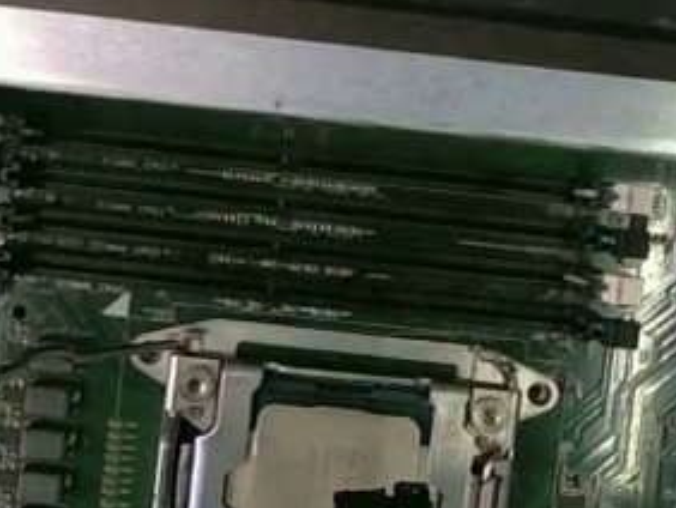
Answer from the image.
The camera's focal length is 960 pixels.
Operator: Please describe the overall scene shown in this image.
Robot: The image shows a close view of a computer motherboard with a processor seated in a metal socket frame. Several long, dark memory slots run across the board above the socket, with black and white latches at their right ends. A pale metallic strip extends across the upper part of the view.
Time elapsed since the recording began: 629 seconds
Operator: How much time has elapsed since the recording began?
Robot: The elapsed time is 629 seconds.
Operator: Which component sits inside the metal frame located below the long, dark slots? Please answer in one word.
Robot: Processor
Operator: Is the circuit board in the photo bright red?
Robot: No, it is green.
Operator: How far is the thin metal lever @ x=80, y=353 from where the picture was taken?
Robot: about 22.9 cm
